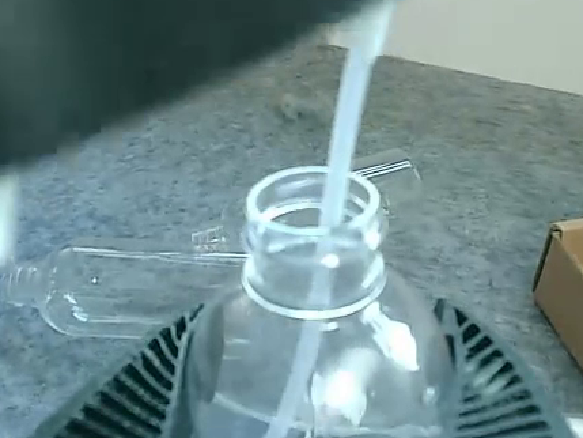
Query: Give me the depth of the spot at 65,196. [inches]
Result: ~13.8 inches
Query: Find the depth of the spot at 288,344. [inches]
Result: ~4.4 inches
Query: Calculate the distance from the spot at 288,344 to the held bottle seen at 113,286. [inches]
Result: ~7.9 inches
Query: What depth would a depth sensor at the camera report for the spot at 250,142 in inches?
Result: ~15.4 inches
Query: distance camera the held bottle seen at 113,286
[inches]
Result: ~11.6 inches
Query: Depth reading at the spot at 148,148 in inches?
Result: ~15.3 inches
